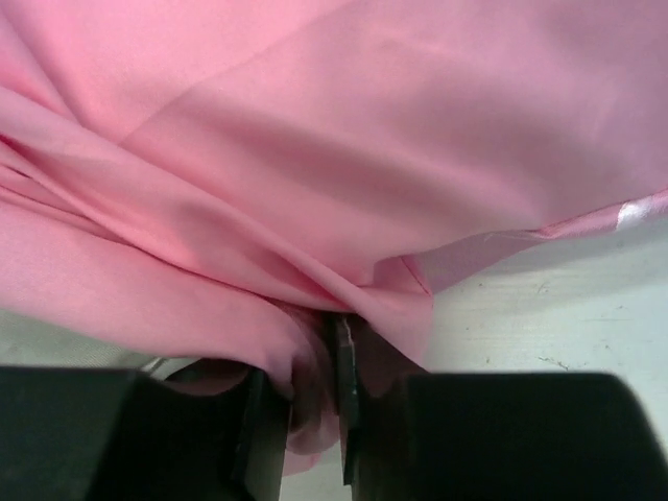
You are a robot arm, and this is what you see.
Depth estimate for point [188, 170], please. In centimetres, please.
Around 12.9 centimeters.

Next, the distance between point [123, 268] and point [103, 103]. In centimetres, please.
Around 6.0 centimeters.

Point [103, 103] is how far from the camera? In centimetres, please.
Around 12.6 centimeters.

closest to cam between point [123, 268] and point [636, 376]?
Point [123, 268].

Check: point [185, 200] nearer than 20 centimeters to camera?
Yes.

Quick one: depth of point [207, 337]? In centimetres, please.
Around 9.4 centimeters.

